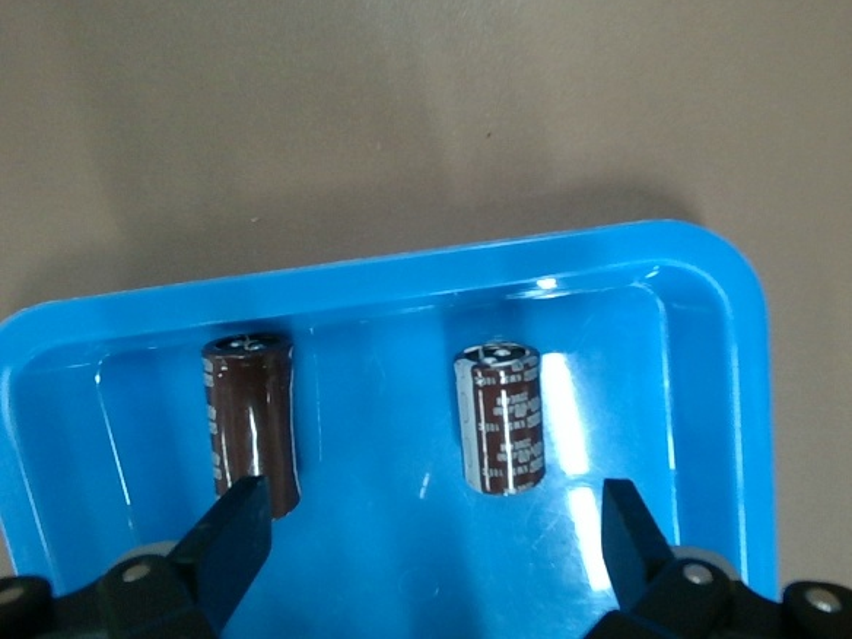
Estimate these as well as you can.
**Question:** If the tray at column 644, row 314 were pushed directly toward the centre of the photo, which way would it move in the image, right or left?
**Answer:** left

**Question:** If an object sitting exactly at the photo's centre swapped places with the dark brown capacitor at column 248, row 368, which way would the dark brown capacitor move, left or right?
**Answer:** right

